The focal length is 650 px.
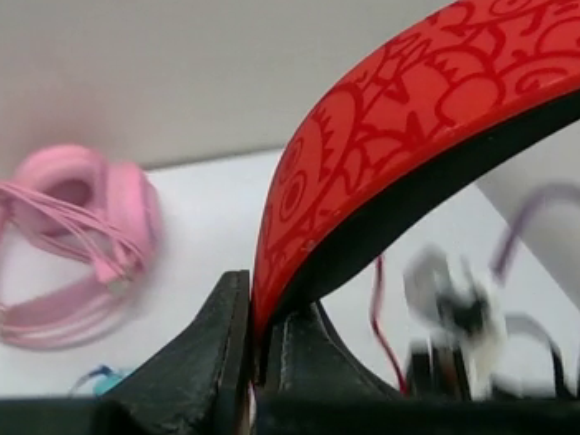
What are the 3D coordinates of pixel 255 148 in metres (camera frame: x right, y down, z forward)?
(-0.046, -0.092, 0.862)

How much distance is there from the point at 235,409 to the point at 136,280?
626 mm

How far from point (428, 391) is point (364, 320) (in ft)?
1.250

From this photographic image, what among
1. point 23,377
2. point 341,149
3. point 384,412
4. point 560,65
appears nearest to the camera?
point 384,412

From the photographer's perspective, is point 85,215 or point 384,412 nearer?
point 384,412

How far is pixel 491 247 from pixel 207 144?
0.394m

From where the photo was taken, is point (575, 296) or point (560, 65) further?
point (575, 296)

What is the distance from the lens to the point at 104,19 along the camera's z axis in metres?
0.618

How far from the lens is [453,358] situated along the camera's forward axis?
36.0cm

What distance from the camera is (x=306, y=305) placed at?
0.118 m

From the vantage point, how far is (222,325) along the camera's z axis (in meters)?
0.110

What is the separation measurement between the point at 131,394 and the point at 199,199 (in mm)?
719

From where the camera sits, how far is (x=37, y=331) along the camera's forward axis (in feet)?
1.919

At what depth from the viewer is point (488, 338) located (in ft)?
1.132

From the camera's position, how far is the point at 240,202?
0.803 metres

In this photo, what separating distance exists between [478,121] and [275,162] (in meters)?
0.784

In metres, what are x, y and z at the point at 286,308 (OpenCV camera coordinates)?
(-0.001, 0.016, 0.116)

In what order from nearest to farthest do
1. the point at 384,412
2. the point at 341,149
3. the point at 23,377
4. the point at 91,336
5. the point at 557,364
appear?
the point at 384,412 → the point at 341,149 → the point at 23,377 → the point at 91,336 → the point at 557,364

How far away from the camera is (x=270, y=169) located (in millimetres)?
855

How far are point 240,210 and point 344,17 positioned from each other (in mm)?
259

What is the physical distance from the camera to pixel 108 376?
57.6 centimetres

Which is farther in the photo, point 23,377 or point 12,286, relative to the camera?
point 12,286

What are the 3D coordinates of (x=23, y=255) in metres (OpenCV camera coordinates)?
(-0.279, 0.040, 0.681)
